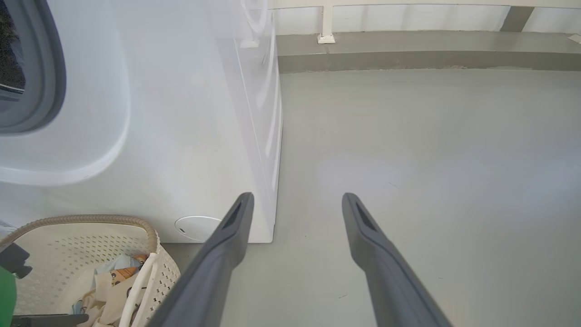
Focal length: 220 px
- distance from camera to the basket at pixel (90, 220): 34.0cm
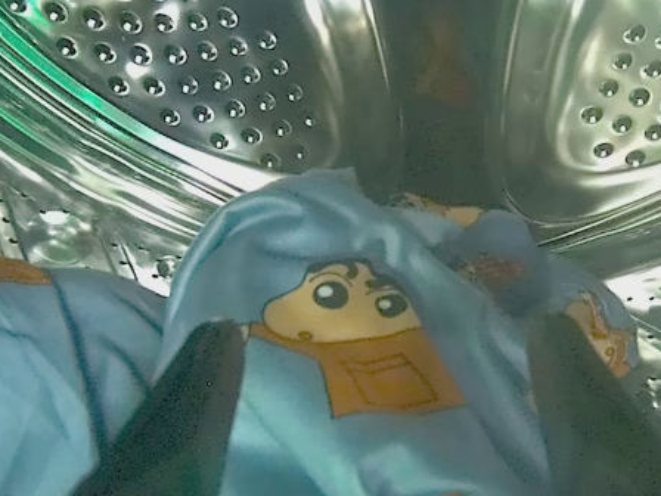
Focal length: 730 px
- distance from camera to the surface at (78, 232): 34.6cm
